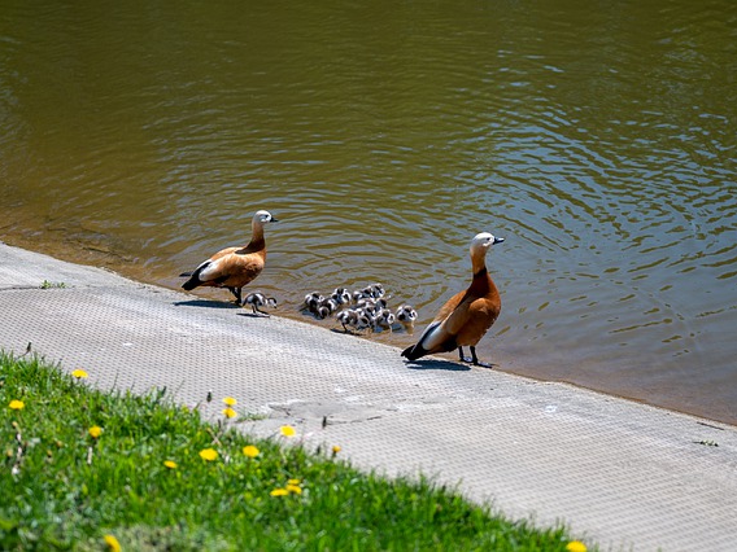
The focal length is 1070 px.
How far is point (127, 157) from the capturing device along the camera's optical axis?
1595 cm

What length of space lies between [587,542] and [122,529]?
214 cm

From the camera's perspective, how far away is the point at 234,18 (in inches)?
946

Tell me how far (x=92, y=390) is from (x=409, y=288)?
18.6ft

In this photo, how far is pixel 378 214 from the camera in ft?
43.6

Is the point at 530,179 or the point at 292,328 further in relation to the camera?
the point at 530,179

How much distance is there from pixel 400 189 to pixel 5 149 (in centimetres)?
675

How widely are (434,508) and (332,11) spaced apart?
20.6 m

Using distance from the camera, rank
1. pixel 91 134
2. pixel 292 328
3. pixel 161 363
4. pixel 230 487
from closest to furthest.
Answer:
pixel 230 487, pixel 161 363, pixel 292 328, pixel 91 134

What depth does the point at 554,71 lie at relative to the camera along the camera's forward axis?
18695mm

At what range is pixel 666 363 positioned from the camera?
9720 millimetres

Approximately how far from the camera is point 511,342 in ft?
33.5

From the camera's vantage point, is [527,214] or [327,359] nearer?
[327,359]

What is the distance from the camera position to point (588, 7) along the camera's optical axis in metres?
23.1

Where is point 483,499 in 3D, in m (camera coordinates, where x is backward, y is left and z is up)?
(-5.31, -0.57, -1.11)

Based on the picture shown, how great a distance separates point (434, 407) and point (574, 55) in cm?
1396

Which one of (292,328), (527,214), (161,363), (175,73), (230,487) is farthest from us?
(175,73)

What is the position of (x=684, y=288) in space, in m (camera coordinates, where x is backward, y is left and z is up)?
(-11.02, -3.25, -0.13)

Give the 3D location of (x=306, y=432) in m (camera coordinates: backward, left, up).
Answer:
(-6.02, 0.35, -0.88)

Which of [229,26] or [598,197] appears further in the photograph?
[229,26]

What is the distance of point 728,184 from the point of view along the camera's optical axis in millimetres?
13583

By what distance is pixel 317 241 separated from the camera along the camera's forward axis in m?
12.6

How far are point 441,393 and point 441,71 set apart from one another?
41.3 ft
